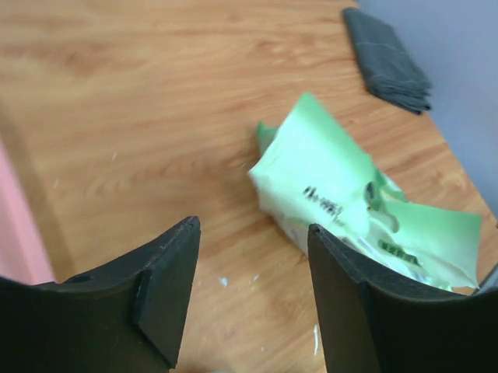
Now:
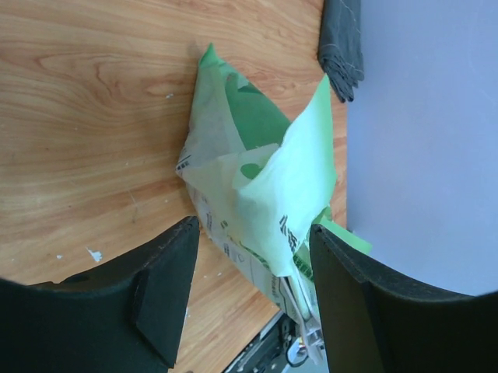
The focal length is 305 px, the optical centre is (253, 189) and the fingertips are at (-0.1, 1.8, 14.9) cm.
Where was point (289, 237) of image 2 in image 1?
[323, 202]
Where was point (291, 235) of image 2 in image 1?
[327, 201]
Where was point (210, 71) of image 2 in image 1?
[264, 137]
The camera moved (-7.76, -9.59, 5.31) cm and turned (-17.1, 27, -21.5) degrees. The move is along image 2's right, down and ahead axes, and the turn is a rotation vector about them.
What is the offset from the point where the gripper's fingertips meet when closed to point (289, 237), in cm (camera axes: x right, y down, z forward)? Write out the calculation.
Match in image 1: (323, 202)
Lens distortion: small
With the camera's turn undone = (323, 202) rotated by (17.1, -27, 21.5) degrees = (187, 107)
Shift in y = 107 - 237 = -130 px
Pixels from centre = 107 - 189 = -82 px
Depth = (focal length * move down - pixels from centre * move ahead) / shift = (305 * (-9.59) - (-82) * 5.31) / (-130) = (-2924.95 - (-435.42)) / (-130) = -2489.53 / (-130) = 19.2 cm
Right of the camera = (x - centre x) * depth / focal length = (289 - 253) * 19.2 / 305 = 2.3 cm
Down from the camera = (y - centre y) * depth / focal length = (237 - 189) * 19.2 / 305 = 3.0 cm
Offset = (right, down, depth) - fingertips = (2.3, 3.0, 19.2) - (-0.1, 1.8, 14.9) = (2.4, 1.2, 4.3) cm
If I closed now, would that point be between the fingertips? no
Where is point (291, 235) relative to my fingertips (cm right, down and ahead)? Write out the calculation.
Match in image 1: (327, 201)
Lens distortion: small
With the camera's turn undone = (327, 201) rotated by (17.1, -27, 21.5) degrees = (191, 108)
Shift in y = 108 - 235 = -127 px
Pixels from centre = 108 - 189 = -81 px
Depth = (focal length * move down - pixels from centre * move ahead) / shift = (305 * (-9.59) - (-81) * 5.31) / (-127) = (-2924.95 - (-430.11)) / (-127) = -2494.84 / (-127) = 19.6 cm
Right of the camera = (x - centre x) * depth / focal length = (291 - 253) * 19.6 / 305 = 2.4 cm
Down from the camera = (y - centre y) * depth / focal length = (235 - 189) * 19.6 / 305 = 3.0 cm
Offset = (right, down, depth) - fingertips = (2.4, 3.0, 19.6) - (-0.1, 1.8, 14.9) = (2.5, 1.2, 4.7) cm
If I closed now, would that point be between the fingertips? no
